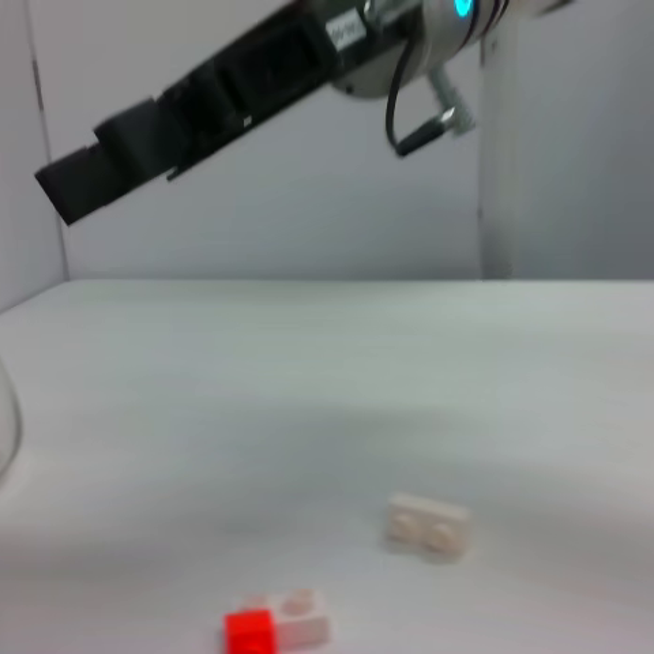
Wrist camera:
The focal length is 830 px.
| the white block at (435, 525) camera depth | 325 millimetres |
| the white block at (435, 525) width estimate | 19 millimetres |
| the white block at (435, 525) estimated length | 33 millimetres |
